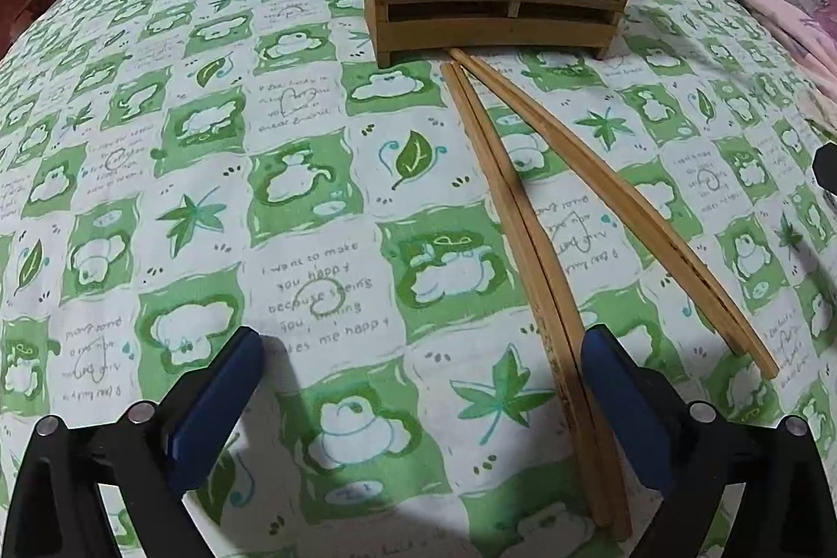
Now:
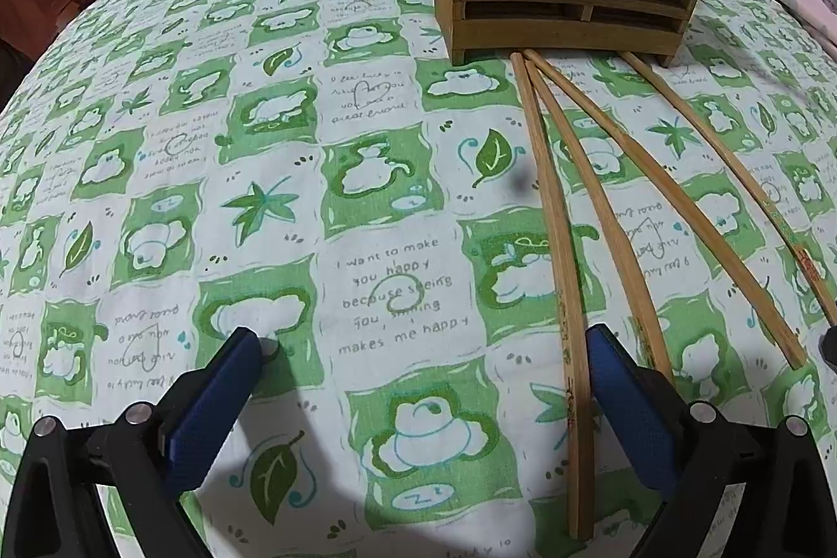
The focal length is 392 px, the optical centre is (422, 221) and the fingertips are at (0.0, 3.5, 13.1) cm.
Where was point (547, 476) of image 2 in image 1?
[475, 471]
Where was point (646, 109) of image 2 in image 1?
[575, 102]
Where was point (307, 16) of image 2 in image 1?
[240, 24]
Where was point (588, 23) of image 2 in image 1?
[515, 19]
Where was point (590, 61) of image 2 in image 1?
[519, 57]
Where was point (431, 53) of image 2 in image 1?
[358, 56]
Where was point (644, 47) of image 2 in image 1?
[574, 40]
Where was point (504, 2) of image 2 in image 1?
[428, 3]
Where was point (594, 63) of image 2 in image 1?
[523, 59]
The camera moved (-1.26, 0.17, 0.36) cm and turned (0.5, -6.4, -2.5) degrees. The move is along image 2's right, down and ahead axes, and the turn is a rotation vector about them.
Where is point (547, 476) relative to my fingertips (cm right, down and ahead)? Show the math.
In image 1: (475, 471)
Lens distortion: too large to triangulate
Estimated depth ≈ 8.9 cm
Right of the camera ≈ 3.5 cm
Down from the camera ≈ 7.1 cm
Offset = (right, down, depth) − fingertips = (3.5, 7.1, 8.9) − (0.0, 3.5, 13.1) = (3.5, 3.6, -4.2) cm
Would the fingertips close on that exact spot? no
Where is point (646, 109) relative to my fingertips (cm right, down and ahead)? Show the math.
In image 1: (575, 102)
Lens distortion: too large to triangulate
Estimated depth ≈ 16.5 cm
Right of the camera ≈ 11.0 cm
Down from the camera ≈ -5.5 cm
Offset = (right, down, depth) − fingertips = (11.0, -5.5, 16.5) − (0.0, 3.5, 13.1) = (11.0, -9.0, 3.4) cm
Would the fingertips close on that exact spot? no
